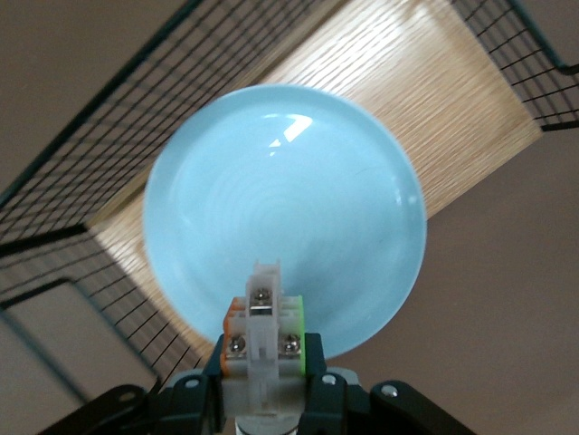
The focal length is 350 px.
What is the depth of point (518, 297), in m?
0.41
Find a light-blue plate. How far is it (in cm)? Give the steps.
Location: (289, 204)
Edge pixels: (144, 198), (426, 236)
Size in pixels = √((426 - 144)² + (236 - 198)²) = 285 px
Actual size ≈ 17.9 cm
Depth = focal length · actual size / size in pixels = 350 · 17.9 / 285 = 22.0 cm
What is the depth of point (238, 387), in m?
0.13
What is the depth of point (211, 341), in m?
0.25
